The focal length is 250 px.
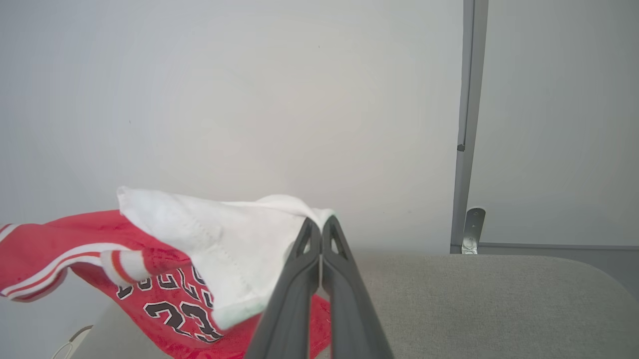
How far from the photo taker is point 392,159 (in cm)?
52.9

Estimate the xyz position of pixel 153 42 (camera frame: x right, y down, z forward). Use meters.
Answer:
(-0.308, -0.258, 0.449)

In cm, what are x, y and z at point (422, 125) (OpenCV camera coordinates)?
(20.4, -10.5, 47.6)

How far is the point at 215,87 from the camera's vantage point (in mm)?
488

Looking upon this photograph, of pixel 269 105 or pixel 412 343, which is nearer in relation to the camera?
pixel 412 343

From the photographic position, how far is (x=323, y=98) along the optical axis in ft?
1.560

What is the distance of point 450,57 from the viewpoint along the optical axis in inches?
15.76

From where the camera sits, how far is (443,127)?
474 mm

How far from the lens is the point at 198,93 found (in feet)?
1.640

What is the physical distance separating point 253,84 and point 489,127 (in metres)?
0.473

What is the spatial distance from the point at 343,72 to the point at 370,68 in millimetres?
48

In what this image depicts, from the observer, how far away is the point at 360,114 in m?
0.484

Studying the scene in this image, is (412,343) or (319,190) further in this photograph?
(319,190)

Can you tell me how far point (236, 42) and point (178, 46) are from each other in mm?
114

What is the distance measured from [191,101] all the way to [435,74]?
0.476 meters

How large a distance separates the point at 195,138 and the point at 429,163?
50.9cm

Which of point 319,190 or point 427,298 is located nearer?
point 427,298

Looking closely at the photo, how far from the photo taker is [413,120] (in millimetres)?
474

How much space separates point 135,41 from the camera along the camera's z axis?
0.446 metres

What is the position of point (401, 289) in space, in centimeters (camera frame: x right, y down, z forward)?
(14.4, 19.0, 42.1)

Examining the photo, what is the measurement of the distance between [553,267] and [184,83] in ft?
2.453
